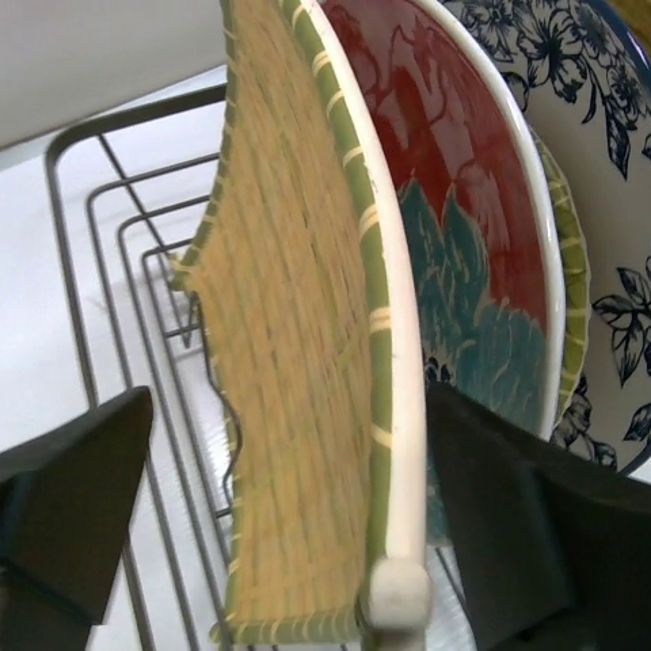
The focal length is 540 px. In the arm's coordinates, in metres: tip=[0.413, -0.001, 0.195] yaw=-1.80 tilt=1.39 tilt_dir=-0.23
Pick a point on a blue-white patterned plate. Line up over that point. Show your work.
Blue-white patterned plate: pixel (586, 87)
Going straight down, the gripper lands at: (315, 515)
Gap right in the picture ~ 0.095 m
Gap up in the picture ~ 0.089 m
Picture right, in the arm's axes = (cos(yaw), sin(yaw)) = (cos(-1.80), sin(-1.80)) = (-0.227, -0.974)
Picture up, in the arm's axes = (-sin(yaw), cos(yaw)) = (0.974, -0.227)
Move = gap right * picture right + gap up * picture up = 0.095 * (-0.227, -0.974) + 0.089 * (0.974, -0.227) = (0.065, -0.113) m
Target = tip + move = (0.413, -0.001) + (0.065, -0.113) = (0.478, -0.114) m
Distance to move = sqrt(0.065**2 + (-0.113)**2) = 0.130 m
Already lined up (within 0.02 m)? 0.130 >= 0.02, so no
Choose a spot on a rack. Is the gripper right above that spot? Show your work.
Rack: pixel (144, 324)
Going straight down, the gripper lands at: (315, 515)
Gap right in the picture ~ -0.108 m
Gap up in the picture ~ 0.119 m
Picture right, in the arm's axes = (cos(yaw), sin(yaw)) = (cos(-1.80), sin(-1.80)) = (-0.227, -0.974)
Picture up, in the arm's axes = (-sin(yaw), cos(yaw)) = (0.974, -0.227)
Move = gap right * picture right + gap up * picture up = -0.108 * (-0.227, -0.974) + 0.119 * (0.974, -0.227) = (0.140, 0.078) m
Target = tip + move = (0.413, -0.001) + (0.140, 0.078) = (0.553, 0.077) m
Distance to move = sqrt(0.140**2 + 0.078**2) = 0.160 m
Lined up (within 0.02 m)? 0.160 >= 0.02, so no
